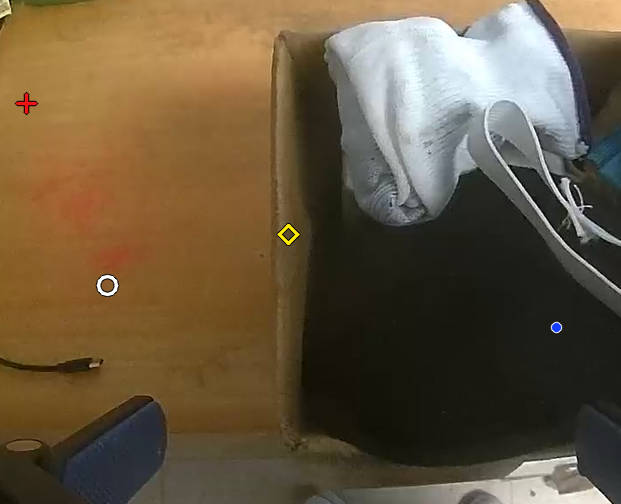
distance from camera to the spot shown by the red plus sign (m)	0.436
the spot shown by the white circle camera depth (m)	0.381
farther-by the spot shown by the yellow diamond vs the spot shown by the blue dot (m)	0.049
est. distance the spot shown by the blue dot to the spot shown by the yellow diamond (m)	0.092
